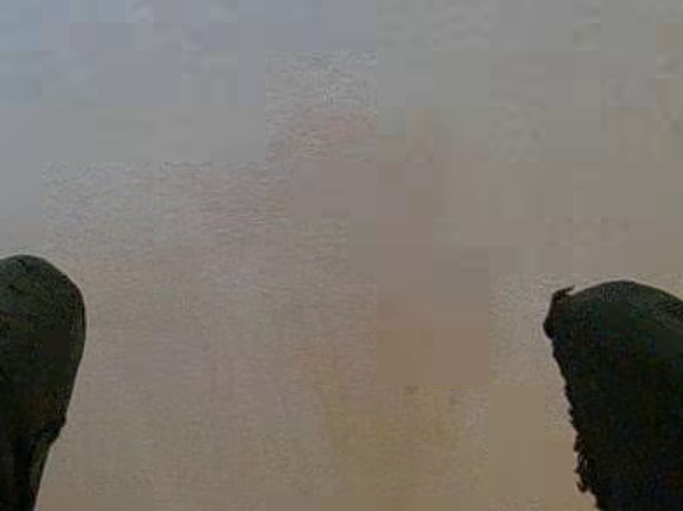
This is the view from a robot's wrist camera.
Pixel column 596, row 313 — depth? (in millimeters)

96

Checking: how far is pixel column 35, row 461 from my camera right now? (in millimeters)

74

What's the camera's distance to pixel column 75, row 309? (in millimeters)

95

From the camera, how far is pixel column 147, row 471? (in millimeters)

280

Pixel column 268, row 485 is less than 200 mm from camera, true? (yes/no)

No

